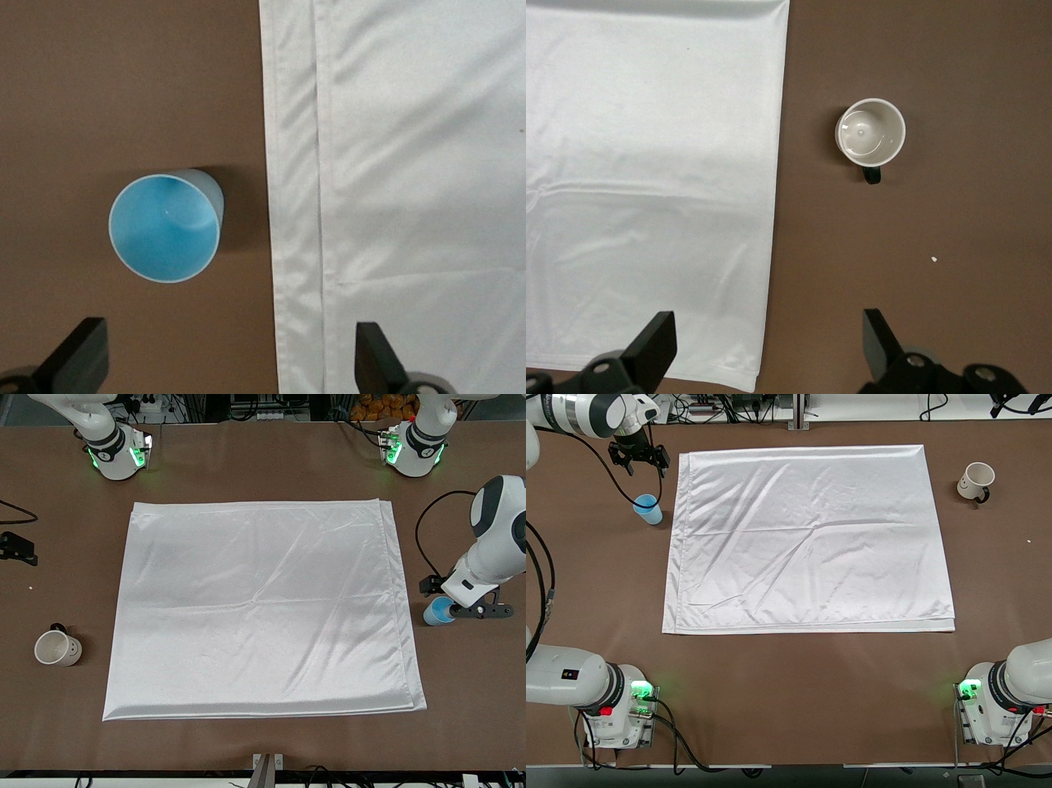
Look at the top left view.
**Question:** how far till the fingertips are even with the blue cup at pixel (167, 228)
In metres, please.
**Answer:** 0.20 metres

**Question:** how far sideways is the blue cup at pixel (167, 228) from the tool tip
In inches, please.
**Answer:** 3 inches to the left

